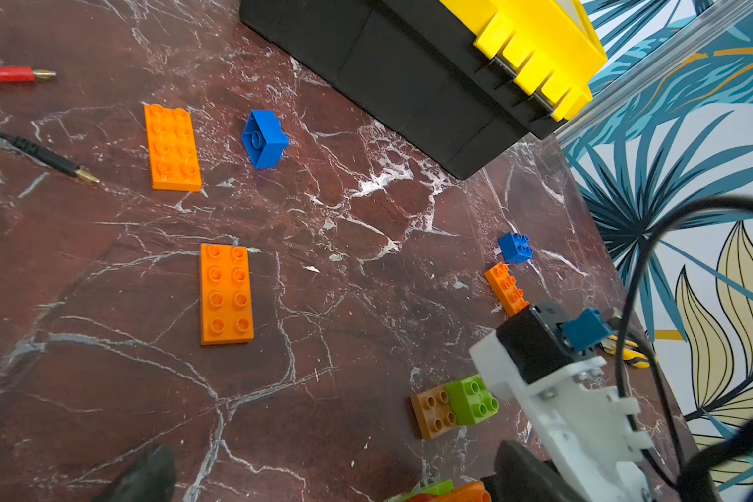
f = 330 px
Where is the lime green brick @ (475, 404) relative to the small blue brick @ (263, 138) in the image, left or right?
A: left
B: right
Answer: B
In the frame, which way do you look from the lime green brick @ (475, 404) to find the small blue brick @ (263, 138): down or up?
A: up
B: down
Answer: A
